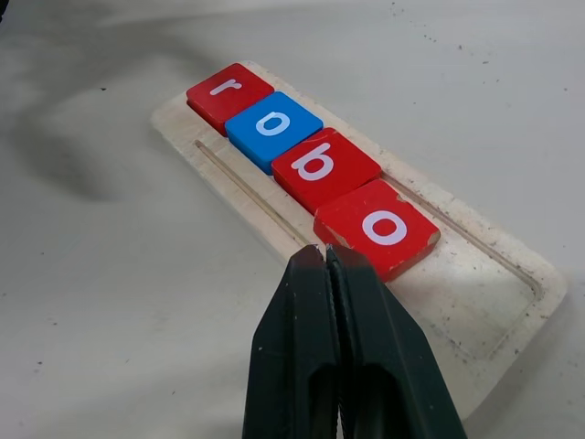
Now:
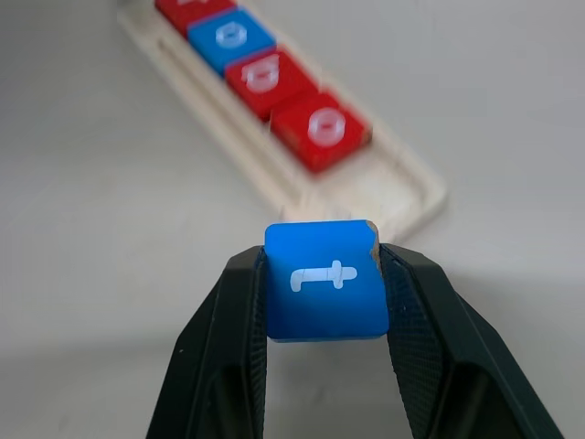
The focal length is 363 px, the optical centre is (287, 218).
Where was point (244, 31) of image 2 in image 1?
[287, 119]
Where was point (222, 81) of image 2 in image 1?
[269, 179]
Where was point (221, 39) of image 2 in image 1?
[263, 132]
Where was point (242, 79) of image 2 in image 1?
[292, 174]
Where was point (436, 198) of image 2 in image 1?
[556, 295]
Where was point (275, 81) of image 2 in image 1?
[330, 172]
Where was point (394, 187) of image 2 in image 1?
[497, 285]
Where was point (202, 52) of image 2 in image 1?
[243, 148]
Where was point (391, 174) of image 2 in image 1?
[489, 268]
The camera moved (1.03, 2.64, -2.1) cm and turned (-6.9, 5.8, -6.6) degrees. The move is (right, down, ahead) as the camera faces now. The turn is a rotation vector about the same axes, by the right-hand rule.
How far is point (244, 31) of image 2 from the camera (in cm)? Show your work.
Same point in image 1: (287, 119)
Lens distortion: small
With the camera's turn undone = (287, 119) rotated by (6.9, -5.8, 6.6) degrees = (264, 68)
Disparity in y = 68 − 31 = 37 px
Pixels from centre = 68 − 218 = -150 px
Depth = (focal length × move down − pixels from centre × move ahead) / disparity = (363 × 2.64 − (-150) × (-2.1)) / 37 = (958.32 − 315) / 37 = 643.32 / 37 = 17.4 cm
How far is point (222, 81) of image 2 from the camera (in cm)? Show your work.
Same point in image 1: (269, 179)
Lens distortion: small
With the camera's turn undone = (269, 179) rotated by (6.9, -5.8, 6.6) degrees = (238, 129)
Disparity in y = 129 − 81 = 48 px
Pixels from centre = 129 − 218 = -89 px
Depth = (focal length × move down − pixels from centre × move ahead) / disparity = (363 × 2.64 − (-89) × (-2.1)) / 48 = (958.32 − 186.9) / 48 = 771.42 / 48 = 16.1 cm
